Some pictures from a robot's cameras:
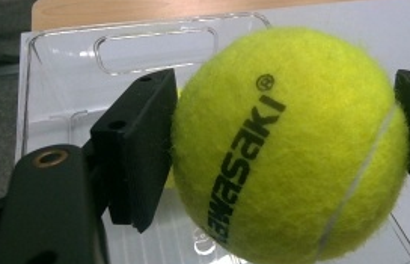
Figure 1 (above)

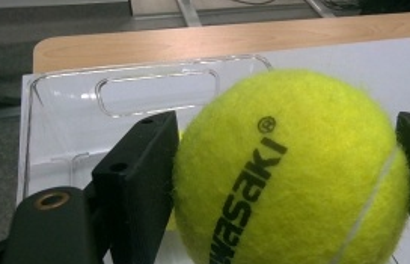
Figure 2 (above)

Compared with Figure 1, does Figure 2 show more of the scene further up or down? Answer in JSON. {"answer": "up"}
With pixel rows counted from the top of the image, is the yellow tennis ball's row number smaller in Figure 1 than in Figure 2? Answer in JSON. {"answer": "yes"}
